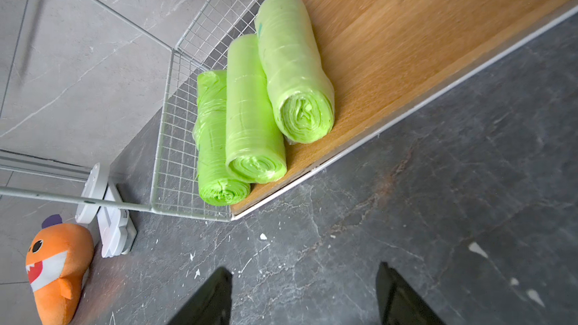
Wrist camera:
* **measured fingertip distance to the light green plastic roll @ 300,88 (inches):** 3.9
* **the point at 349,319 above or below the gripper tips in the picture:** below
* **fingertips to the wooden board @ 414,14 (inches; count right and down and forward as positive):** [2.9, -3.8, 4.7]
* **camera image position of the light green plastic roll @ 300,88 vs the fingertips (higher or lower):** higher
